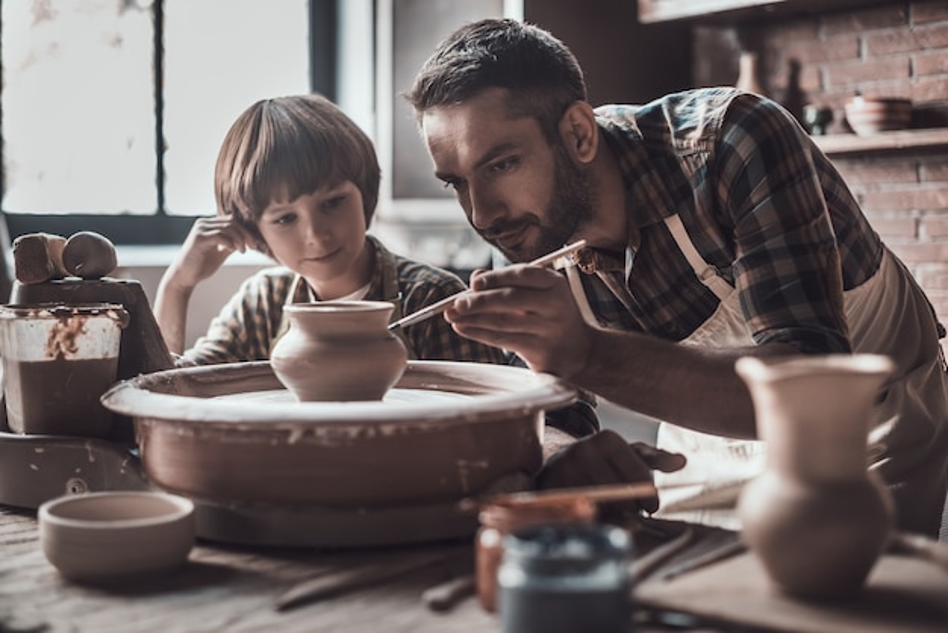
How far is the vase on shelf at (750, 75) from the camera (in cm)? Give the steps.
Edges: (753, 51), (749, 92)
True span ≈ 16.1 cm
Span in the image = √((753 − 749)² + (92 − 51)²) = 41 px
Focal length ≈ 1120 px
Depth = focal length × true span ÷ span in the image = 1120 × 16.1 ÷ 41 = 439.8 cm
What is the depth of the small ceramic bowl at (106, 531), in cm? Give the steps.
Edges: (39, 539), (194, 532)
True span ≈ 17.5 cm
Span in the image = √((194 − 39)² + (539 − 532)²) = 155 px
Depth = focal length × true span ÷ span in the image = 1120 × 17.5 ÷ 155 = 126.5 cm
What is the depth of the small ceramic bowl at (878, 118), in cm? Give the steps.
Edges: (845, 116), (911, 116)
True span ≈ 23.5 cm
Span in the image = 911 − 845 = 66 px
Depth = focal length × true span ÷ span in the image = 1120 × 23.5 ÷ 66 = 398.8 cm
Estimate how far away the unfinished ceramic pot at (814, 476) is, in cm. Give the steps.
Edges: (814, 357), (814, 597)
True span ≈ 22.3 cm
Span in the image = 597 − 357 = 240 px
Depth = focal length × true span ÷ span in the image = 1120 × 22.3 ÷ 240 = 104.1 cm
